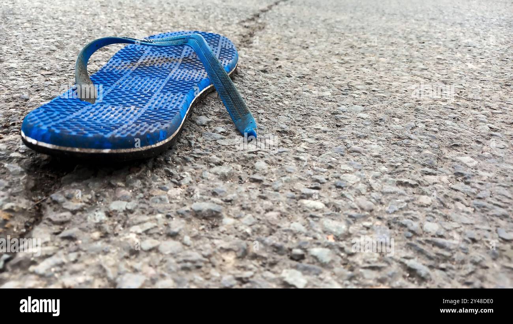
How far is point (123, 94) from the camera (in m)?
0.557
